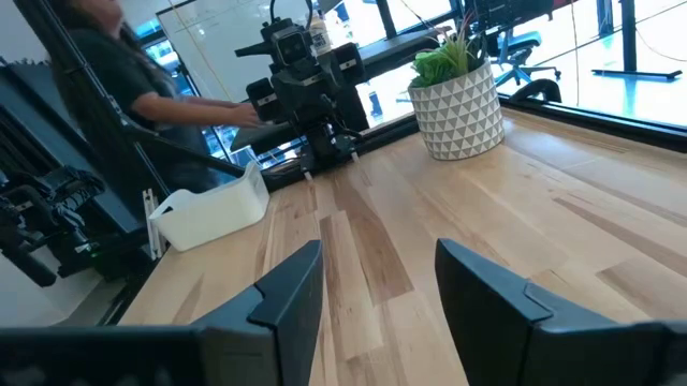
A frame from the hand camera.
**Quick one: depth of pixel 409,222?**
approximately 44.7 cm

**Give me the depth of pixel 313,46.**
approximately 58.0 cm

**I want to know how far pixel 83,247 is from the camera.**
approximately 76.5 cm

**Estimate the camera's range to pixel 619,257.**
approximately 28.4 cm

**Can you tell how far pixel 408,184 is from the camera?**
approximately 54.2 cm

